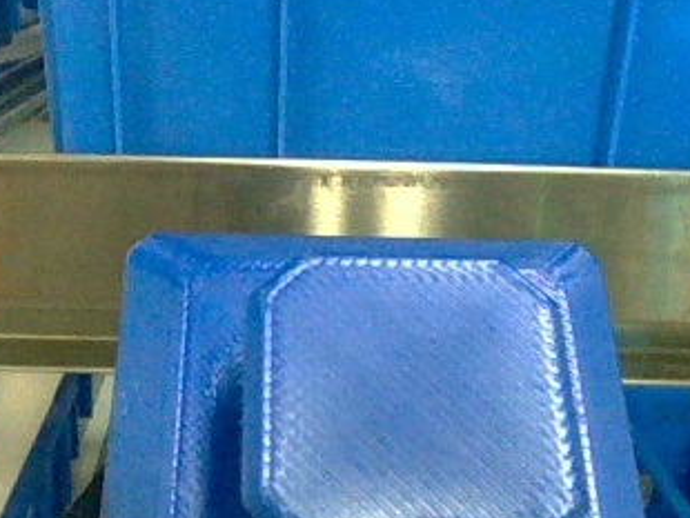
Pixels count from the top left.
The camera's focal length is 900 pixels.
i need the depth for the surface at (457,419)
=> 0.063 metres.
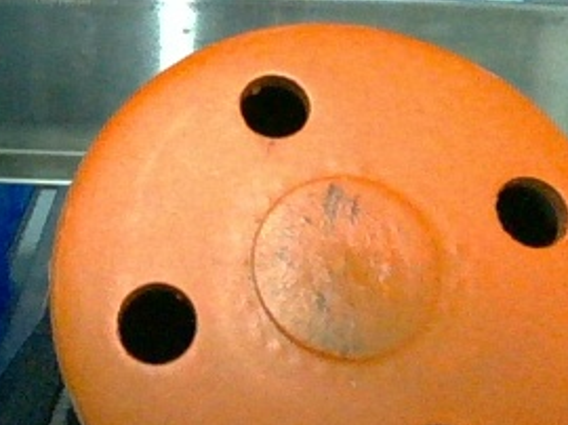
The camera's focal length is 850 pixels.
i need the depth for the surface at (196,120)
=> 0.067 metres.
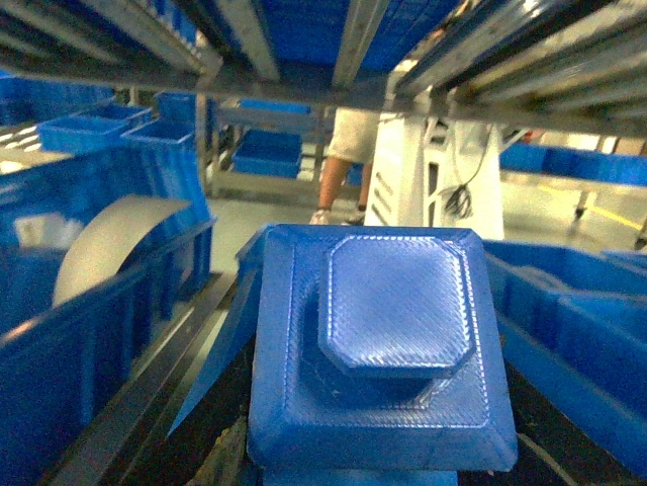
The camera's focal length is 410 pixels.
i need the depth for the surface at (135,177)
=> 0.650 metres.
